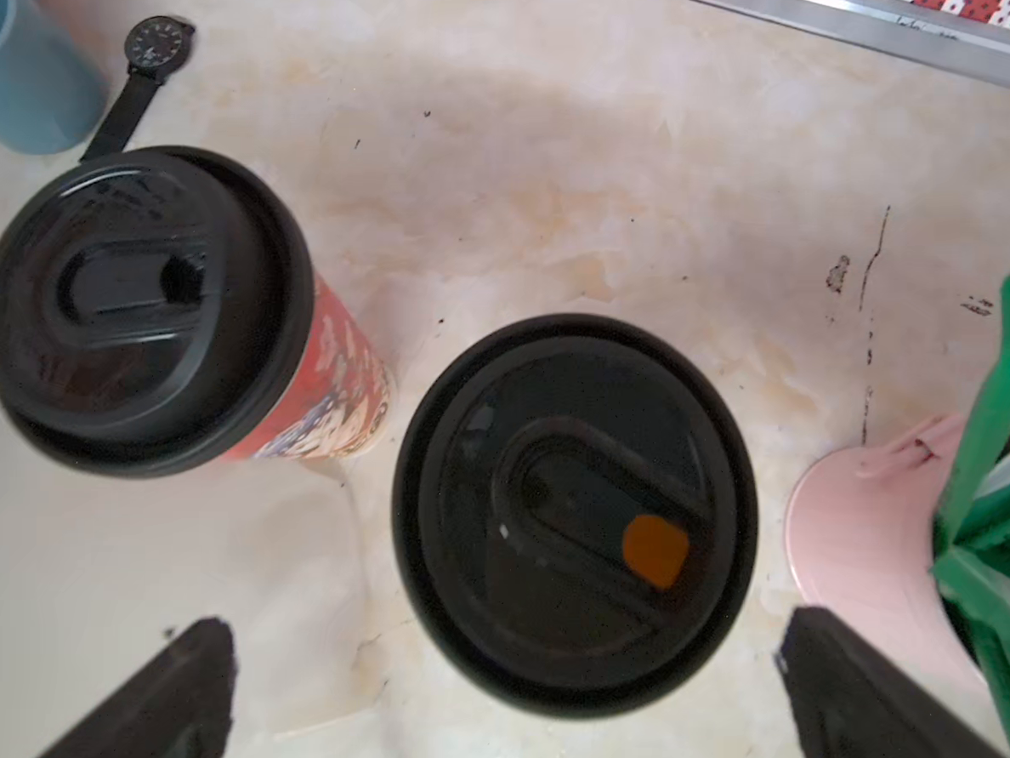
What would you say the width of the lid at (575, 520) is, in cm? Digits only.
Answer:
9
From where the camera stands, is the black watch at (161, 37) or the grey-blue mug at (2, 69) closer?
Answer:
grey-blue mug
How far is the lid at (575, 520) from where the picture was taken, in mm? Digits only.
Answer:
130
